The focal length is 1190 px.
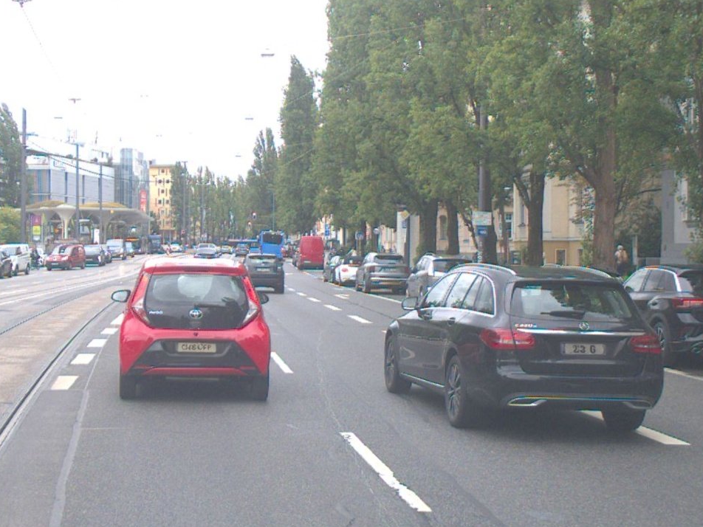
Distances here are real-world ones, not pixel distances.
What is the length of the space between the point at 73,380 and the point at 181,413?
10.2ft

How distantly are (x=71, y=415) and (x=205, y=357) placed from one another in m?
1.45

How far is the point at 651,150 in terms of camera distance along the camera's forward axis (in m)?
38.3

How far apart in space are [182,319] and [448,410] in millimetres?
2947

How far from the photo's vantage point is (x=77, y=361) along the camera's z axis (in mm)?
16622

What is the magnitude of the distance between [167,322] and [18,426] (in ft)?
6.58

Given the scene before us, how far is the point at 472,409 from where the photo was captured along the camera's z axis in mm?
10505

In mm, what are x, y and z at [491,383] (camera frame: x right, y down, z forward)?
(1175, 963, 10215)

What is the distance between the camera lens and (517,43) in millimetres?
37127

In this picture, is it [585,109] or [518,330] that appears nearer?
[518,330]

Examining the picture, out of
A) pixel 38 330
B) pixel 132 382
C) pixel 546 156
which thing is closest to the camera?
pixel 132 382

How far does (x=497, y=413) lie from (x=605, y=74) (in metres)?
22.1

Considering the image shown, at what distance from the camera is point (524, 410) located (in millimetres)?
10027

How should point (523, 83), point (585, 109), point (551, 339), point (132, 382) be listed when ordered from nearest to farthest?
point (551, 339) < point (132, 382) < point (585, 109) < point (523, 83)

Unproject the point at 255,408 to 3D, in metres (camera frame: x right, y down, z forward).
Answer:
(-0.98, 1.40, 12.01)

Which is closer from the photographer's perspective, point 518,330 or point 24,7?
point 518,330

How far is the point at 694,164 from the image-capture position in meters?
30.4

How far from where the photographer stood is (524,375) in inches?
393

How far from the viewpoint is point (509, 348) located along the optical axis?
9947mm

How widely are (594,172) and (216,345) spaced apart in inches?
1128

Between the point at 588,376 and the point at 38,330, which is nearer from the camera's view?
the point at 588,376

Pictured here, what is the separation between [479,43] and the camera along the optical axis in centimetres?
4689

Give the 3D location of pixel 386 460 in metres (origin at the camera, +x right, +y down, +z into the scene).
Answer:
(0.27, 1.44, 9.24)
